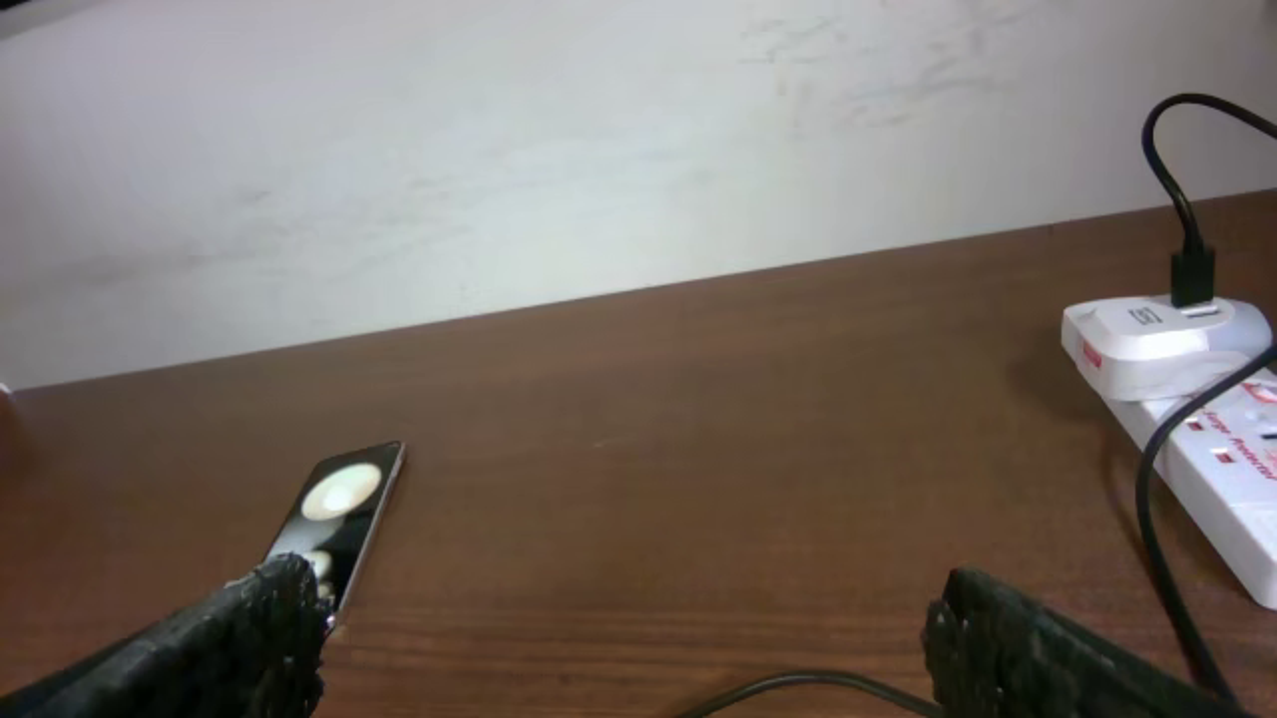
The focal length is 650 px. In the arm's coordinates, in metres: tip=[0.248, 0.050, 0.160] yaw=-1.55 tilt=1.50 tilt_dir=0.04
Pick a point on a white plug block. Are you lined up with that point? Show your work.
White plug block: pixel (1218, 461)
Going straight down, the gripper lands: below the picture
Offset right in the picture ~ 0.214 m
Offset up in the picture ~ 0.150 m
Picture right, in the arm's axes = (cos(yaw), sin(yaw)) = (cos(-1.55), sin(-1.55)) = (0.021, -1.000)
Picture up, in the arm's axes = (-sin(yaw), cos(yaw)) = (1.000, 0.021)
Move = offset right * picture right + offset up * picture up = 0.214 * (0.021, -1.000) + 0.150 * (1.000, 0.021) = (0.154, -0.211) m
Goal = tip + move = (0.248, 0.050) + (0.154, -0.211) = (0.402, -0.161) m
Length of the move = sqrt(0.154**2 + (-0.211)**2) = 0.261 m
Lined up (within 0.02 m)? 0.261 >= 0.02, so no
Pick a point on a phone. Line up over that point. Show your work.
Phone: pixel (334, 515)
Going straight down, the gripper lands: below the picture
Offset right in the picture ~ -0.245 m
Offset up in the picture ~ 0.254 m
Picture right, in the arm's axes = (cos(yaw), sin(yaw)) = (cos(-1.55), sin(-1.55)) = (0.021, -1.000)
Picture up, in the arm's axes = (-sin(yaw), cos(yaw)) = (1.000, 0.021)
Move = offset right * picture right + offset up * picture up = -0.245 * (0.021, -1.000) + 0.254 * (1.000, 0.021) = (0.249, 0.250) m
Goal = tip + move = (0.248, 0.050) + (0.249, 0.250) = (0.497, 0.300) m
Length of the move = sqrt(0.249**2 + 0.250**2) = 0.353 m
Lined up to begin with (within 0.02 m)? 0.353 >= 0.02, so no
